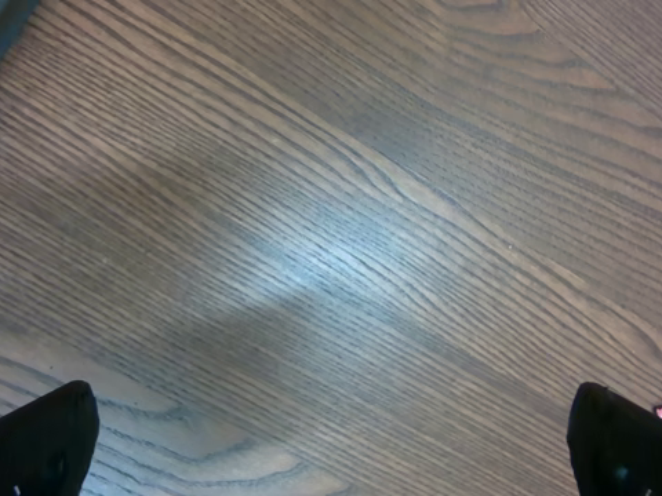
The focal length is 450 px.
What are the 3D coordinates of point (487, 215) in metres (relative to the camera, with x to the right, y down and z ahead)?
(0.089, -0.019, 0.256)

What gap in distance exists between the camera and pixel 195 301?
218 mm

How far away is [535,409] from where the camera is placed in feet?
0.851

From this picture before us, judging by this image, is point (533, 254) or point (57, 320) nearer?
point (57, 320)

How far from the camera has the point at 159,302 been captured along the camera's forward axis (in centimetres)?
21.4

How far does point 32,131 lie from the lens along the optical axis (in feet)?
0.667

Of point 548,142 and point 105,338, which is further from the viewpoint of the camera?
point 548,142

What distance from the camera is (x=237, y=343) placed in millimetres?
222

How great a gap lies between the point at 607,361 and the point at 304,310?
191 mm

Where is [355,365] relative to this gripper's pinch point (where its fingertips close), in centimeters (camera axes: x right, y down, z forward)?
(1.4, 2.8, 14.0)

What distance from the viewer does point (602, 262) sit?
0.273m

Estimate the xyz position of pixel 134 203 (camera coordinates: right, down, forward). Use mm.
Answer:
(-94, -21, 213)

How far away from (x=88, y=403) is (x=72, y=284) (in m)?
0.133

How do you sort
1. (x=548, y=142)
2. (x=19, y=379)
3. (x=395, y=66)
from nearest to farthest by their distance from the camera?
(x=19, y=379), (x=395, y=66), (x=548, y=142)

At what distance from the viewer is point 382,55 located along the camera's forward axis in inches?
9.62

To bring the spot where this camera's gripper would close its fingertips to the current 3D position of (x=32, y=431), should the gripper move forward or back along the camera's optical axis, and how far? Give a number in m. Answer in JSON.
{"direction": "back", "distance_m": 0.020}

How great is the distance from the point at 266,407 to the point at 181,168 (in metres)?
0.126

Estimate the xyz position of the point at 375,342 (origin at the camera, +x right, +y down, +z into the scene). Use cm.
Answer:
(2.4, 5.0, 23.8)

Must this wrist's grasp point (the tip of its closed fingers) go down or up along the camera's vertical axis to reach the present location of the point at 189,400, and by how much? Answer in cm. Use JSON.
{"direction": "down", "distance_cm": 4.0}

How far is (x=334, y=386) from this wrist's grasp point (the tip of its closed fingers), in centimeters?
14.2

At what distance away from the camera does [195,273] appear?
21.8cm

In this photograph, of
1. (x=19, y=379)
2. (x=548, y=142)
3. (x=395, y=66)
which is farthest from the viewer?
(x=548, y=142)

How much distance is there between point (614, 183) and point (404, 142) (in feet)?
0.461

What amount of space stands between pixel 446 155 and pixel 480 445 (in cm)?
16.4

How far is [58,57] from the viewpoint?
207mm

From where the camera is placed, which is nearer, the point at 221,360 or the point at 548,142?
the point at 221,360
